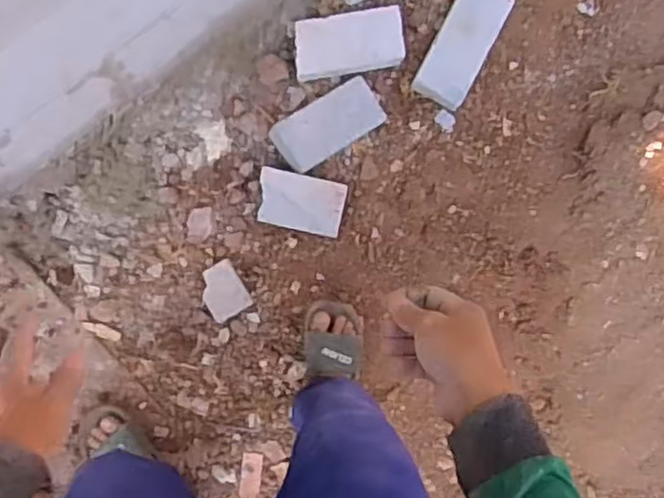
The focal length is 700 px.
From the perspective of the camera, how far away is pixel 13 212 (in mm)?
1319

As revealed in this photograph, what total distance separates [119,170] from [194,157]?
0.139m

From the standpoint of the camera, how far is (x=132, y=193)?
4.526 feet

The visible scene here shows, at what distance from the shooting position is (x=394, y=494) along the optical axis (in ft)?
2.128

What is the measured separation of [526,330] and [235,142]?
0.663 meters

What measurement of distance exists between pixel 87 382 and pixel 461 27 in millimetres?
979

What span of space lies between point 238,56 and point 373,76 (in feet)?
0.848

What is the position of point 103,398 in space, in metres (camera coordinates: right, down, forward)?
(-0.433, 0.288, 1.368)

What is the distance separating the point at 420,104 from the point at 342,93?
0.505 feet

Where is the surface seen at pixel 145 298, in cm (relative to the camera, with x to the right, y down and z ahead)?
(-35.7, 9.7, 138.5)

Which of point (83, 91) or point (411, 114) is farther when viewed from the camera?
point (411, 114)

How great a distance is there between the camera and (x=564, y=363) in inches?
49.41

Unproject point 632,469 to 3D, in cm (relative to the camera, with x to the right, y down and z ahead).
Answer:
(56.0, 41.1, 125.0)

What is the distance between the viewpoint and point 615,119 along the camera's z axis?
4.166 ft

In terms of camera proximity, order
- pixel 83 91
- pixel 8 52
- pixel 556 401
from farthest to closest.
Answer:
pixel 556 401 > pixel 83 91 > pixel 8 52

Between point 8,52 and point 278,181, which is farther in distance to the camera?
point 278,181

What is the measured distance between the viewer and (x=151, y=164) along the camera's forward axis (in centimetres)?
137.5

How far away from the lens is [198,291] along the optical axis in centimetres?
137.6

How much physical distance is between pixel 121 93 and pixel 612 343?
0.967m

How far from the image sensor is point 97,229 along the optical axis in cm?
137.4

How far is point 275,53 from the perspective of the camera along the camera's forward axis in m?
1.371

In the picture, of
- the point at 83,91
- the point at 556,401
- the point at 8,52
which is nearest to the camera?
the point at 8,52

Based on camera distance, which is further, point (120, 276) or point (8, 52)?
point (120, 276)
